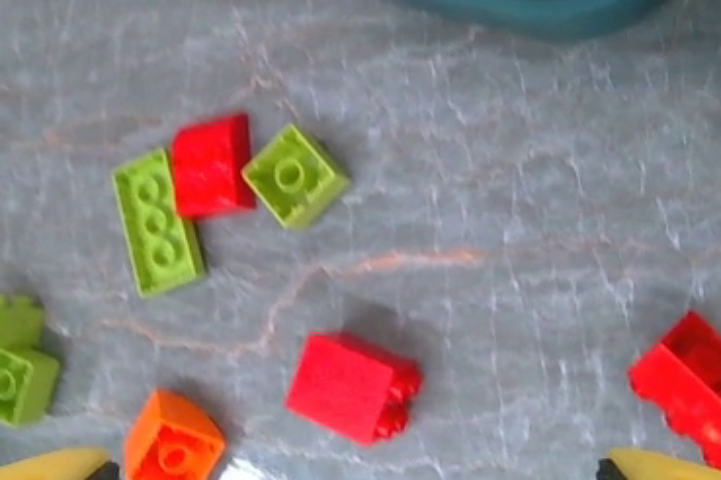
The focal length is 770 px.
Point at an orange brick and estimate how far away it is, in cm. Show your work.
Pixel: (176, 445)
Edges: (135, 426), (210, 471)
Span in the image = sqrt((210 - 135)^2 + (471 - 426)^2) = 87 px
Actual span: about 3.9 cm
Depth = focal length * actual span / span in the image = 770 * 3.9 / 87 = 34.5 cm
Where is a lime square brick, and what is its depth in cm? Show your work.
Pixel: (294, 174)
Edges: (266, 148), (323, 209)
Span in the image = sqrt((323 - 266)^2 + (209 - 148)^2) = 83 px
Actual span: about 3.6 cm
Depth = focal length * actual span / span in the image = 770 * 3.6 / 83 = 33.4 cm
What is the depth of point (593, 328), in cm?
29.2
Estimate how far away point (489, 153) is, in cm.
31.6
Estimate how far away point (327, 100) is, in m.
0.347
